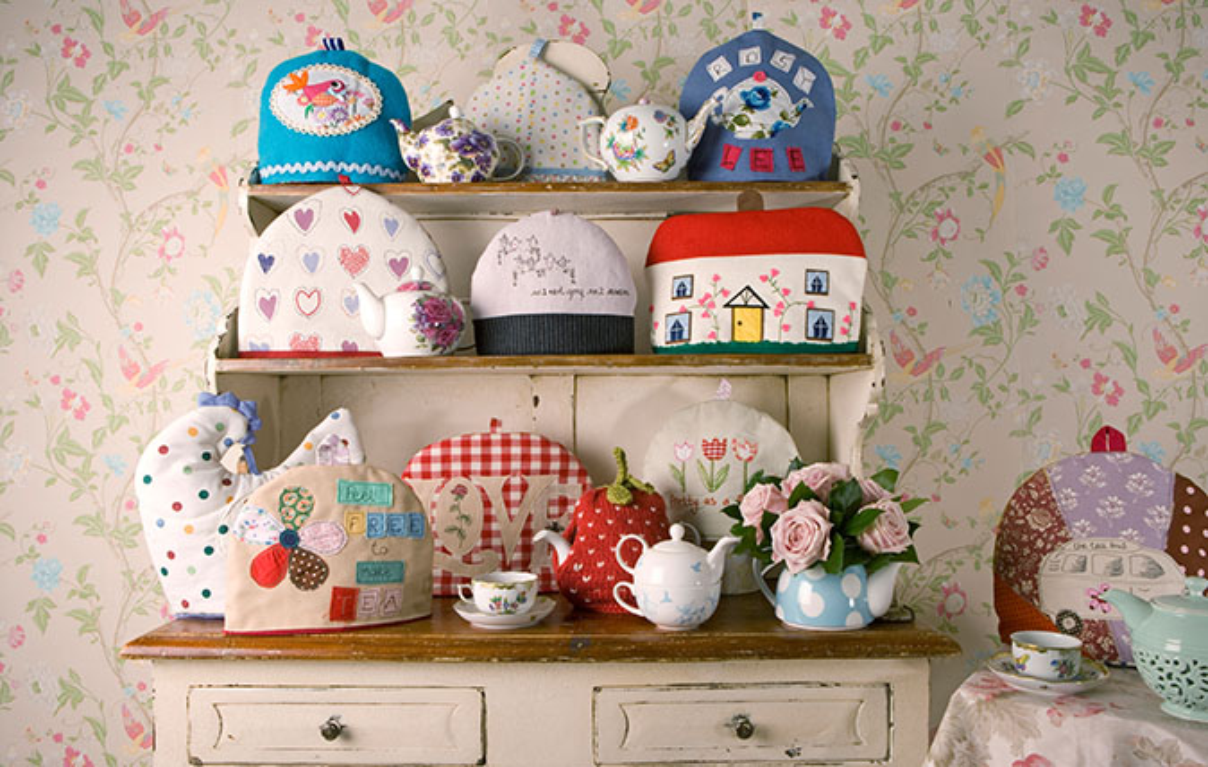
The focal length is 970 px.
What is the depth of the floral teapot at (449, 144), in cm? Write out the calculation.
Opposite edges: (401, 158), (525, 150)
Physical span: about 21.8 cm
Apparent span = sqrt((525 - 401)^2 + (158 - 150)^2) = 124 px
Depth = focal length * physical span / apparent span = 970 * 21.8 / 124 = 170.5 cm
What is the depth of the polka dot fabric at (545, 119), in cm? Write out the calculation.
Opposite edges: (462, 109), (603, 109)
Physical span: about 26.2 cm
Apparent span = 603 - 462 = 141 px
Depth = focal length * physical span / apparent span = 970 * 26.2 / 141 = 180.2 cm
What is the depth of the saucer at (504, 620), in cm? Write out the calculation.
Opposite edges: (453, 608), (557, 604)
Physical span: about 16.6 cm
Apparent span = sqrt((557 - 453)^2 + (608 - 604)^2) = 104 px
Depth = focal length * physical span / apparent span = 970 * 16.6 / 104 = 154.8 cm
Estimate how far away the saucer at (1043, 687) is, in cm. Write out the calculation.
Opposite edges: (987, 668), (1109, 676)
Physical span: about 17.6 cm
Apparent span = sqrt((1109 - 987)^2 + (676 - 668)^2) = 122 px
Depth = focal length * physical span / apparent span = 970 * 17.6 / 122 = 139.9 cm
